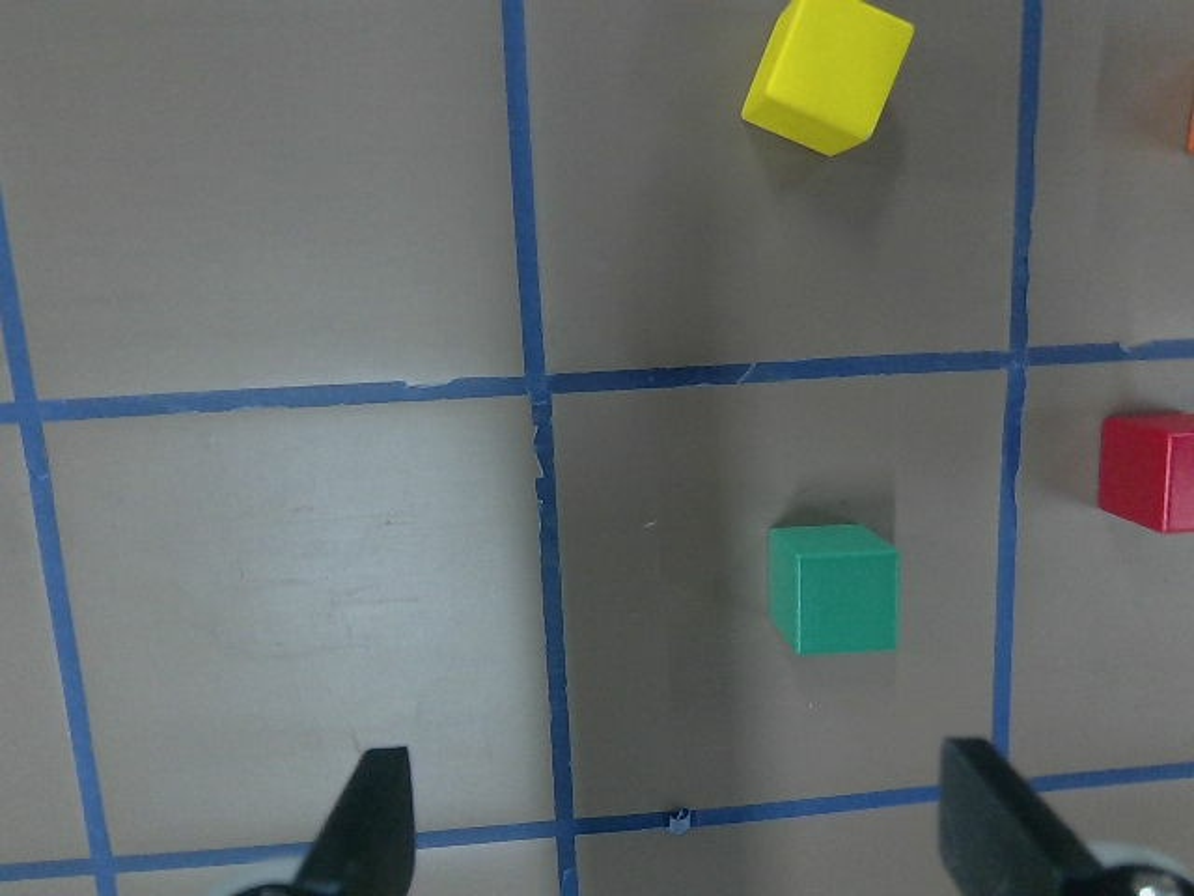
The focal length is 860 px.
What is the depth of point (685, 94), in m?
0.403
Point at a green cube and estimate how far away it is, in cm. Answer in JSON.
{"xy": [834, 574], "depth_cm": 39.7}
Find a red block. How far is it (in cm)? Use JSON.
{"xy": [1146, 471], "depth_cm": 41.7}
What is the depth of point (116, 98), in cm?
38.4
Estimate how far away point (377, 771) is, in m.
0.136
